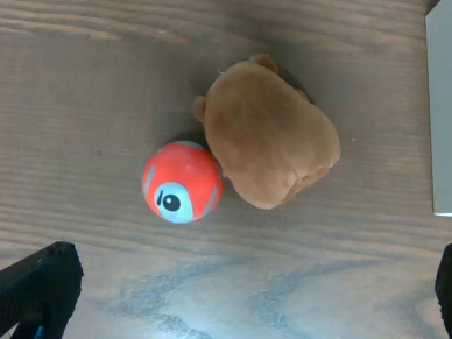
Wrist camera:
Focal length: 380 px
- How far is the brown plush toy at (x=272, y=139) from the orange ball at (x=182, y=176)? No need to be exact. Reply in plain English.
- Around 7 cm, point to point.
- Before the grasp: does the orange ball at (x=182, y=176) fit within a 13 cm grip aperture?
- yes
- Grasp planning: width of the brown plush toy at (x=272, y=139)? No need to be exact. Reply in plain English.
- Approximately 7 cm.
- Where along the depth axis is the brown plush toy at (x=272, y=139), counting from the camera? No need to be exact. Reply in plain English.
- 24 cm or so.
